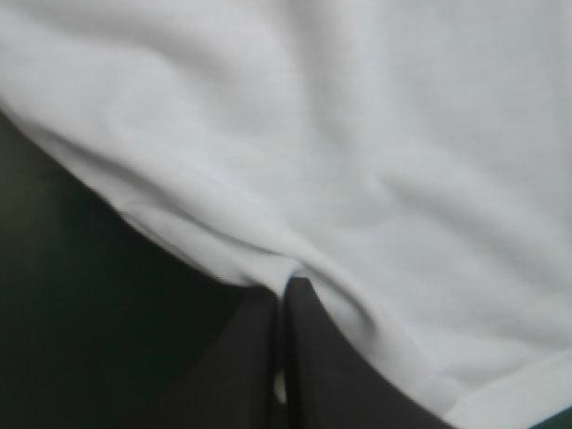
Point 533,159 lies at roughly 14.9 centimetres from the camera.
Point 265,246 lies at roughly 12.7 centimetres from the camera.
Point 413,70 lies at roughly 13.3 centimetres from the camera.
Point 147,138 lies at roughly 11.8 centimetres from the camera.
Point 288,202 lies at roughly 13.4 centimetres from the camera.
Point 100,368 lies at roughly 14.7 centimetres from the camera.
